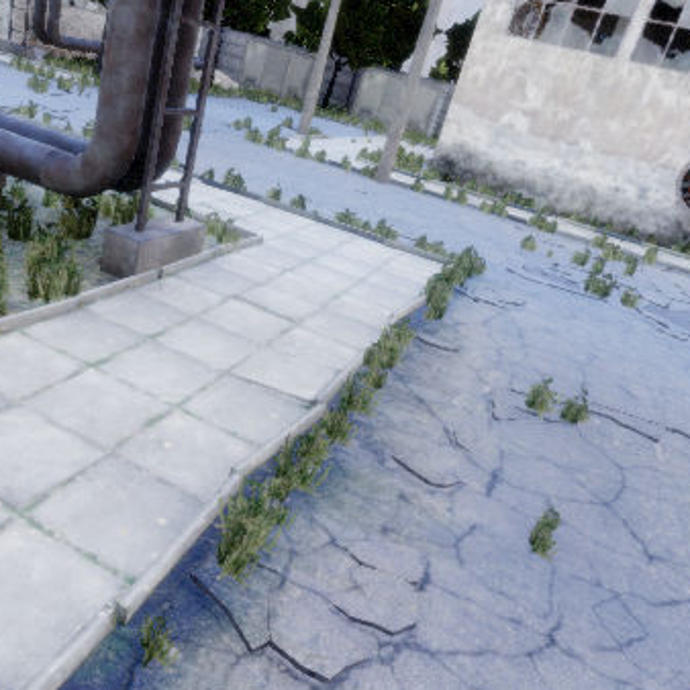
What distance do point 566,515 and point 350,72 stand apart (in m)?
47.1

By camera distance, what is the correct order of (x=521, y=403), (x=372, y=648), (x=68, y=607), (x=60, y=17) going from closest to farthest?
(x=68, y=607)
(x=372, y=648)
(x=521, y=403)
(x=60, y=17)

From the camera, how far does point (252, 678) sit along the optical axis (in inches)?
145

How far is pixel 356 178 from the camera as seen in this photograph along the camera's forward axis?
855 inches

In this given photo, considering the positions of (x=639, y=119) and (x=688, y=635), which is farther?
(x=639, y=119)

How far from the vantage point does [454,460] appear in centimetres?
663

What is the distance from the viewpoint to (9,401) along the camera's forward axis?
17.3 ft

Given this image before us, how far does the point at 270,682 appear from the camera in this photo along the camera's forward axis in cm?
371

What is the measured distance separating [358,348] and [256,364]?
1782mm

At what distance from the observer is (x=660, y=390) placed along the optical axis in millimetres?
10406

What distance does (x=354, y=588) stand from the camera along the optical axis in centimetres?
457

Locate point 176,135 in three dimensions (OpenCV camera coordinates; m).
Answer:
(-2.43, -2.99, 9.04)

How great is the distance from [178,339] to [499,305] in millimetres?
6547

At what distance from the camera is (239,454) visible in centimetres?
563

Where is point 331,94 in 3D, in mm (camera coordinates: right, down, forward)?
(-1272, -18715, 49058)

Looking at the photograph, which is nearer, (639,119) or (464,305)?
(464,305)

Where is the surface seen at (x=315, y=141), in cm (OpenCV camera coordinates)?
(-144, -881, 2835)

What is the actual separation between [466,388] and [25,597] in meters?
5.89

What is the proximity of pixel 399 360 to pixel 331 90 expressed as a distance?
40.3 meters

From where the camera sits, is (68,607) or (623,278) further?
(623,278)

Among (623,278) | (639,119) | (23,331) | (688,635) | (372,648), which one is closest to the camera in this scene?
(372,648)

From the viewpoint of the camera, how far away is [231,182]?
15183 millimetres

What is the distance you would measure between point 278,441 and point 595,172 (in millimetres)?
21868
